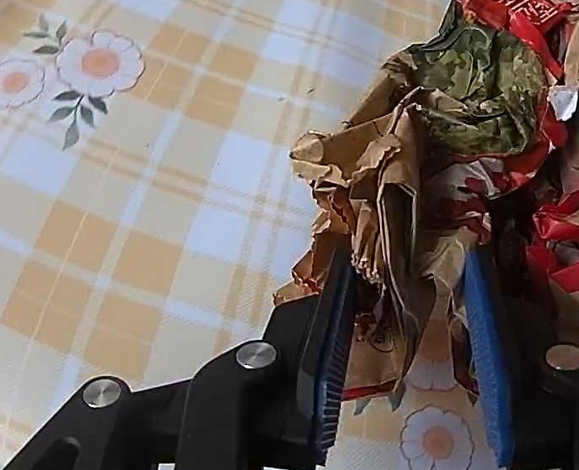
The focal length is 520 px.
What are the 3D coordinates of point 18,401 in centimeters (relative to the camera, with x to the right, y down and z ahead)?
(-8.3, 5.3, 13.5)

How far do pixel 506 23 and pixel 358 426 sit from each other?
13.2cm

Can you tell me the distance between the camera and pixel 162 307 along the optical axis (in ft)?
0.53

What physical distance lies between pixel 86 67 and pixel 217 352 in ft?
0.41

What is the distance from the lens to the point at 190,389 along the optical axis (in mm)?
79

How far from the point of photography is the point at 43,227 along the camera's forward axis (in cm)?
16.3

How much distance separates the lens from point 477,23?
0.13 metres

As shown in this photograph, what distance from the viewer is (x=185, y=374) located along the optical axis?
153 mm

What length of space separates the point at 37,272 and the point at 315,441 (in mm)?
118

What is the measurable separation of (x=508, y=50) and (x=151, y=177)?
0.13 m

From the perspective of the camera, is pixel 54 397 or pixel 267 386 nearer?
pixel 267 386

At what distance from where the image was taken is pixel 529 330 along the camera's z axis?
87 millimetres

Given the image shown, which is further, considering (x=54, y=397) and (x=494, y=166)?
(x=54, y=397)

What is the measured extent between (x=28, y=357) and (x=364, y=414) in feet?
0.35

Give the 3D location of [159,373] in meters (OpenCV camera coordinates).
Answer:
(-0.041, 0.043, 0.152)

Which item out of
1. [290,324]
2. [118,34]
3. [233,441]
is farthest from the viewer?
[118,34]

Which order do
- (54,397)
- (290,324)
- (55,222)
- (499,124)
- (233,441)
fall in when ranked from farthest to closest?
(55,222), (54,397), (499,124), (290,324), (233,441)

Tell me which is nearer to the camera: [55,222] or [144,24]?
[55,222]

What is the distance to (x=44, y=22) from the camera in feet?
0.67

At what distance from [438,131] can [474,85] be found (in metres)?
0.02

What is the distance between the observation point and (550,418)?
69mm

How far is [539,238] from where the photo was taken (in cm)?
11.1

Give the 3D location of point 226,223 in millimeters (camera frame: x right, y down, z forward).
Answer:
(-22, -3, 182)
